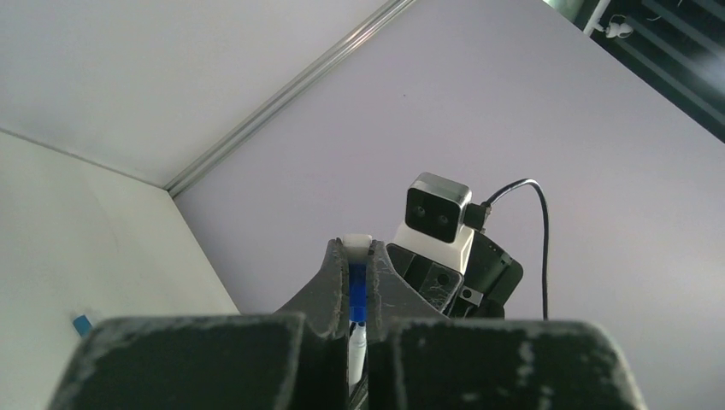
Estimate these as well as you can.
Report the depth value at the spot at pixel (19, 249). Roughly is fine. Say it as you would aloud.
forty-one centimetres
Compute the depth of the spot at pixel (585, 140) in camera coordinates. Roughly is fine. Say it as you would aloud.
seventy-two centimetres
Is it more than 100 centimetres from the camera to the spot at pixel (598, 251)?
nope
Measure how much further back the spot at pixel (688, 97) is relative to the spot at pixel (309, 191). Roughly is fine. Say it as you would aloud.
ninety-two centimetres
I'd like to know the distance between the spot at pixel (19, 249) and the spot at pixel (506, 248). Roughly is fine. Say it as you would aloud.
seventy-three centimetres
